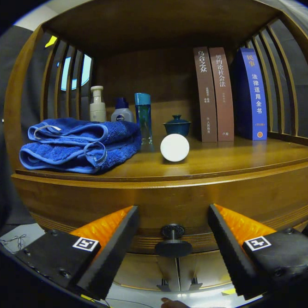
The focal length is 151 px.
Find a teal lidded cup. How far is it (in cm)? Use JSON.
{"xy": [177, 126], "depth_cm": 36.0}
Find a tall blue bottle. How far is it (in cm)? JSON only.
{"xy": [144, 117], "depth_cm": 35.4}
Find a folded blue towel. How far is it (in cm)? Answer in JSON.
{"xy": [81, 144], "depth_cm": 15.6}
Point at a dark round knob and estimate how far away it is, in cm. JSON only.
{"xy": [172, 243], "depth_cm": 9.7}
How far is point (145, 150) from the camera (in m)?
0.278
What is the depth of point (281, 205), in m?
0.132
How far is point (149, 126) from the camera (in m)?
0.369
